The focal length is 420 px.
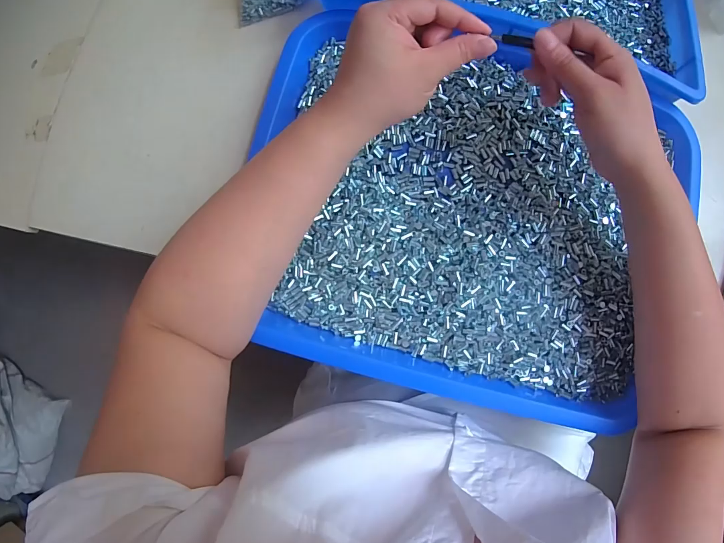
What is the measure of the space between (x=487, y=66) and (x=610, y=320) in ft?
0.770

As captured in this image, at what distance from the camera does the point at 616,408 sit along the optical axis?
0.955 feet

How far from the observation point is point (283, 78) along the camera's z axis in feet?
1.059

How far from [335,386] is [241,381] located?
0.711 metres

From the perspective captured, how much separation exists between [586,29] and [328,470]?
30.5 cm

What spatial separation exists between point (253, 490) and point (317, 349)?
169mm

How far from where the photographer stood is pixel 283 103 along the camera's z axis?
12.88 inches

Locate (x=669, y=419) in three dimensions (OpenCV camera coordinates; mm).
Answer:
(225, 100, 224)

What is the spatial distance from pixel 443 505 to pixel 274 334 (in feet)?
0.652

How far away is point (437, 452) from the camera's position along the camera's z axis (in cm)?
25.2

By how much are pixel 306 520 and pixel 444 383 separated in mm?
165

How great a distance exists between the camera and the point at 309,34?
324mm

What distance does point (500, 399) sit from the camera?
301 millimetres

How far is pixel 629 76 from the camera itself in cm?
19.2

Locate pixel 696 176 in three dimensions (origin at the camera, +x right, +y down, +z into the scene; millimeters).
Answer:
(296, -93, 271)

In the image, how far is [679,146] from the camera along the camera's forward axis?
283 mm

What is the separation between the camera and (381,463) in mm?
221

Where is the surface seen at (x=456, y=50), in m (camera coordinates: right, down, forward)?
(0.058, -0.136, 0.224)
